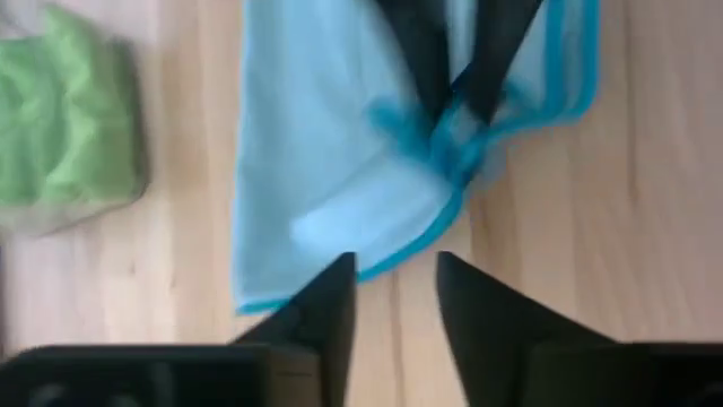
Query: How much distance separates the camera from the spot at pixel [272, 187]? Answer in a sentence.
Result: The distance between the camera and the spot at pixel [272, 187] comes out to 24.2 centimetres.
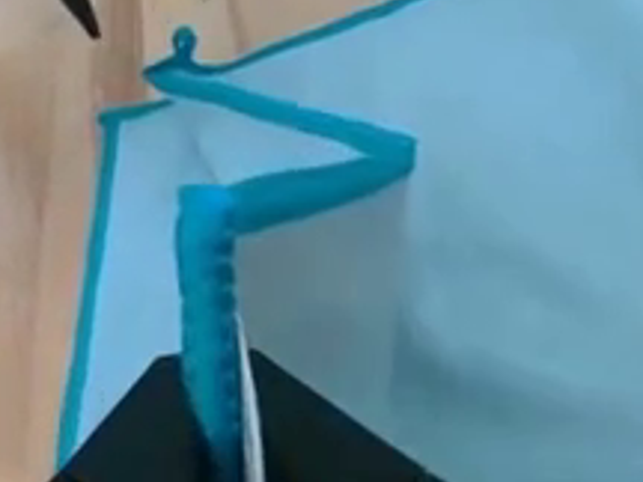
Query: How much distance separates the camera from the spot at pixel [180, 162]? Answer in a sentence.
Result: The distance between the camera and the spot at pixel [180, 162] comes out to 36.1 centimetres.
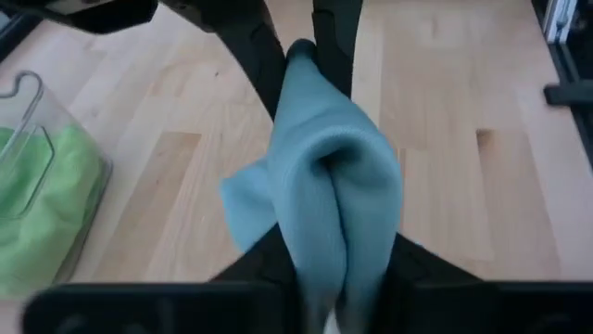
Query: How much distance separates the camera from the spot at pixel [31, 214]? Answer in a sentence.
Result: The distance between the camera and the spot at pixel [31, 214] comes out to 24.1 centimetres.
